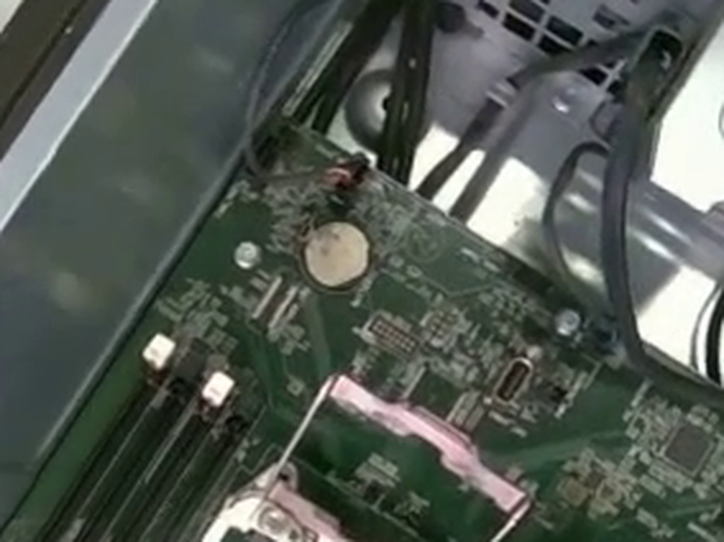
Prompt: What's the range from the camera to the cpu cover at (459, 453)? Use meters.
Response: Close to 0.307 m.

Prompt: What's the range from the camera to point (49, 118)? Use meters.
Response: Close to 0.169 m.

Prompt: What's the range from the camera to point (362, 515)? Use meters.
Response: Close to 0.302 m.

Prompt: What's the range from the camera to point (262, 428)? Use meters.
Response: Close to 0.307 m.

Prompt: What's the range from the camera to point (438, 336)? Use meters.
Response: Close to 0.315 m.

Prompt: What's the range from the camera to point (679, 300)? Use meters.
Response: Close to 0.333 m.

